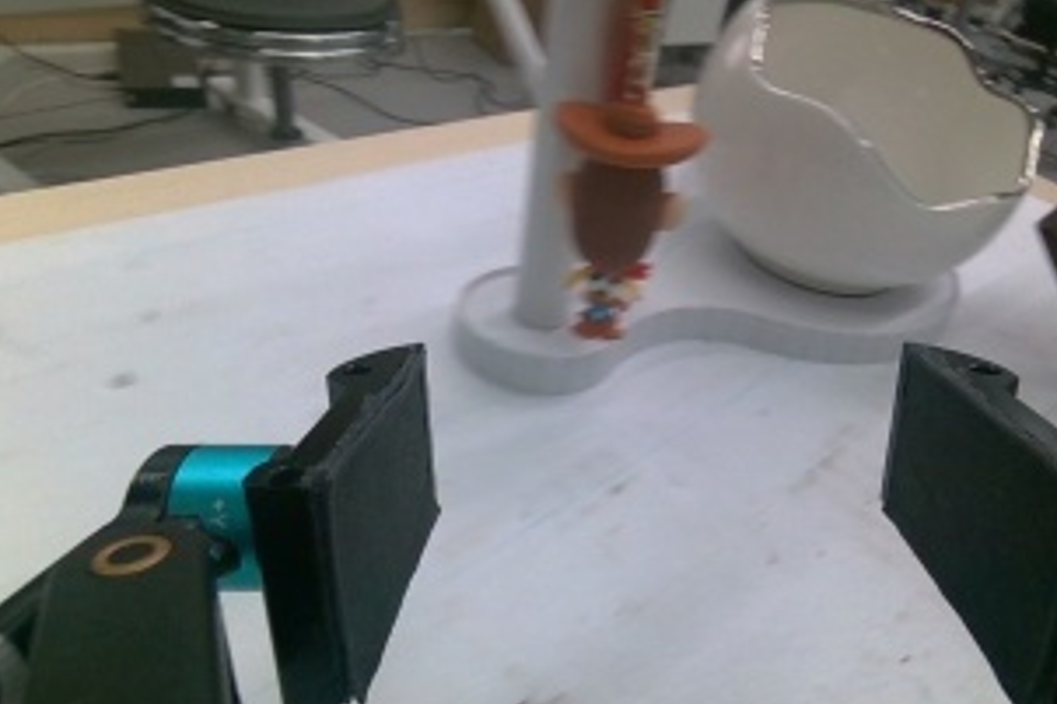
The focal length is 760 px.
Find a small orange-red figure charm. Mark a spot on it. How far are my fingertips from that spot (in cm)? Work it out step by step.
Where the fingertips would meet: pixel (660, 442), depth ~ 11.4 cm
Small orange-red figure charm: pixel (628, 141), depth ~ 19.6 cm
Ahead = object depth - fingertip depth = 19.6 - 11.4 = 8.2 cm
Right of the fingertips ~ -0.1 cm
Down from the fingertips ~ -7.2 cm
Distance = sqrt(ahead**2 + right**2 + down**2) = sqrt(8.2**2 + (-0.1)**2 + (-7.2)**2) = 10.9 cm
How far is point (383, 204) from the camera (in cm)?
33.3
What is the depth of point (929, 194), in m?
0.333
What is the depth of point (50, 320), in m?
0.239
